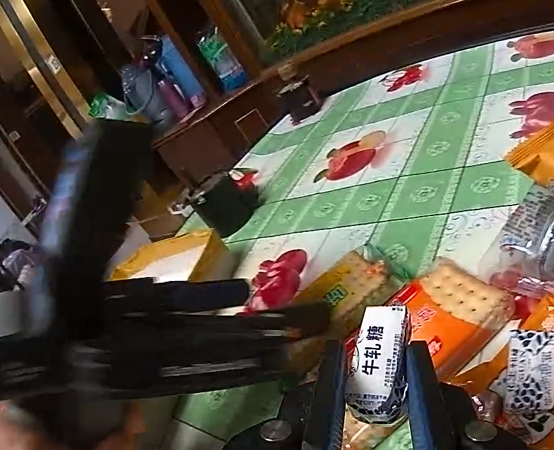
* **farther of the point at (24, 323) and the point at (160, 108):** point at (160, 108)
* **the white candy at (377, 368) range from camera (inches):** 4.2
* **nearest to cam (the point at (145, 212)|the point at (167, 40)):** point at (167, 40)
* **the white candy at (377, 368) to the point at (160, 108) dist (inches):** 72.4
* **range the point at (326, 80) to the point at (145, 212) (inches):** 58.8
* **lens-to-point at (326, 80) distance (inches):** 54.3
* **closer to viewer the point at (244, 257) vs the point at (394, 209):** point at (394, 209)
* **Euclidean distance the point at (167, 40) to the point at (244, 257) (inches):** 60.9
